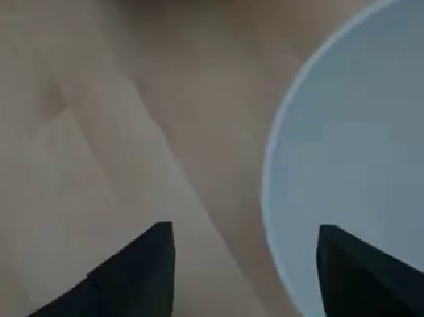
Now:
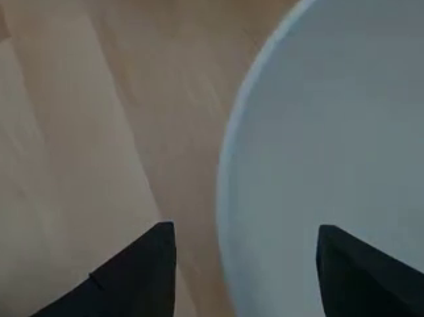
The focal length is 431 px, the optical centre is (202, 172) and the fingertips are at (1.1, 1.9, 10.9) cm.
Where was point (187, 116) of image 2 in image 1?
[227, 152]
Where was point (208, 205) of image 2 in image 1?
[257, 222]
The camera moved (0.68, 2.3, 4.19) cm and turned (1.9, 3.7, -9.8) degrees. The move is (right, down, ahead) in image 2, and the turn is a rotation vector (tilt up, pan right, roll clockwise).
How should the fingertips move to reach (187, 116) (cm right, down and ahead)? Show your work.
Match in image 1: (227, 152)
Lens distortion: small
Without the rotation = (227, 152) rotated by (-1.9, -3.7, 9.8) degrees = (201, 168)
Disparity in y = 168 - 116 = 52 px
Pixels from centre = 168 - 172 = -4 px
Depth = (focal length · move down - pixels from centre · move ahead) / disparity = (431 · 2.3 - (-4) · 4.19) / 52 = (991.3 - (-16.76)) / 52 = 1008.06 / 52 = 19.4 cm
Right of the camera = (x - centre x) · depth / focal length = (187 - 202) · 19.4 / 431 = -0.7 cm
Down from the camera = (y - centre y) · depth / focal length = (116 - 172) · 19.4 / 431 = -2.5 cm
From the fingertips = (right, down, depth) - fingertips = (-0.7, -2.5, 19.4) - (1.1, 1.9, 10.9) = (-1.8, -4.4, 8.5) cm
Between the fingers? no
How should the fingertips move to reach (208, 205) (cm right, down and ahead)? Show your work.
Match in image 1: (257, 222)
Lens distortion: small
Without the rotation = (257, 222) rotated by (-1.9, -3.7, 9.8) degrees = (219, 242)
Disparity in y = 242 - 205 = 37 px
Pixels from centre = 242 - 172 = 70 px
Depth = (focal length · move down - pixels from centre · move ahead) / disparity = (431 · 2.3 - 70 · 4.19) / 37 = (991.3 - 293.3) / 37 = 698 / 37 = 18.9 cm
Right of the camera = (x - centre x) · depth / focal length = (208 - 202) · 18.9 / 431 = 0.3 cm
Down from the camera = (y - centre y) · depth / focal length = (205 - 172) · 18.9 / 431 = 1.4 cm
From the fingertips = (right, down, depth) - fingertips = (0.3, 1.4, 18.9) - (1.1, 1.9, 10.9) = (-0.8, -0.5, 8.0) cm
Between the fingers? no
